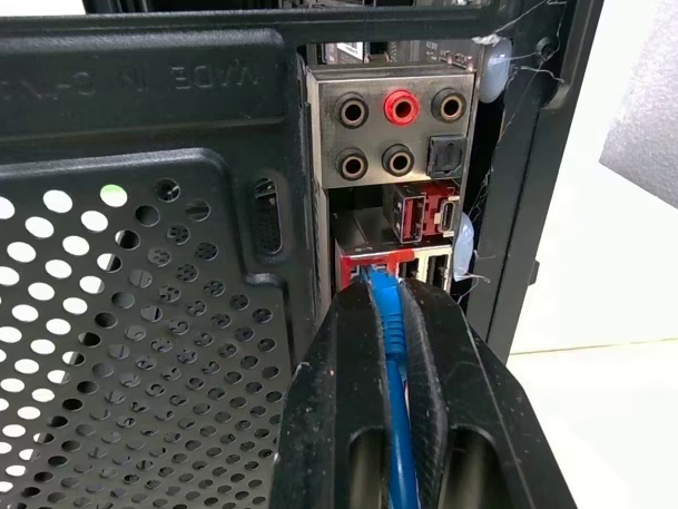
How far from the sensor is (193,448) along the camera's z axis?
5.95 inches

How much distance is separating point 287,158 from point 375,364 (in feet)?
0.20

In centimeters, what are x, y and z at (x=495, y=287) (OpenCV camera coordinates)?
(5.3, 1.1, 14.7)

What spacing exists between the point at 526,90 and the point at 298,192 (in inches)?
2.55

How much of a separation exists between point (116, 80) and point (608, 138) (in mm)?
659

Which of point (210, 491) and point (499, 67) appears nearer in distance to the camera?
point (499, 67)

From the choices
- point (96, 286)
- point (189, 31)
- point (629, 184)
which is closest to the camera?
point (189, 31)

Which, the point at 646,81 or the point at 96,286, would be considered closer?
the point at 96,286

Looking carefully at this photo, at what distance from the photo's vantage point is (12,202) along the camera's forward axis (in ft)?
0.32

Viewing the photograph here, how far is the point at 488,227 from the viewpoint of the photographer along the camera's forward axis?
13.3 centimetres

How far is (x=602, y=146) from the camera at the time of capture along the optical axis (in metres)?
0.60

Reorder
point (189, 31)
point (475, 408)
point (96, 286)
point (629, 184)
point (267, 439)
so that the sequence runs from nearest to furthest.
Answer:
point (475, 408) → point (189, 31) → point (96, 286) → point (267, 439) → point (629, 184)

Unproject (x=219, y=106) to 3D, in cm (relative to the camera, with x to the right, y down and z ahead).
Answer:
(-2.6, -3.3, 9.7)

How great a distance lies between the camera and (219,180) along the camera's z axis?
0.10 meters

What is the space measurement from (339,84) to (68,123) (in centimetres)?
5.9

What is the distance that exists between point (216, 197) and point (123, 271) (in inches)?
1.24

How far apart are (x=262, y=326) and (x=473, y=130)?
8.1cm

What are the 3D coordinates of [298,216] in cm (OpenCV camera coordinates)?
(-1.1, -1.0, 11.7)

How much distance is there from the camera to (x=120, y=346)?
12.6cm

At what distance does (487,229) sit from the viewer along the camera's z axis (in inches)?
5.25

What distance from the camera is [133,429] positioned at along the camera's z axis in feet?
0.46

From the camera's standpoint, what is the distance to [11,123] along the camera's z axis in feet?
0.29

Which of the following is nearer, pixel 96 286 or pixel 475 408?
pixel 475 408
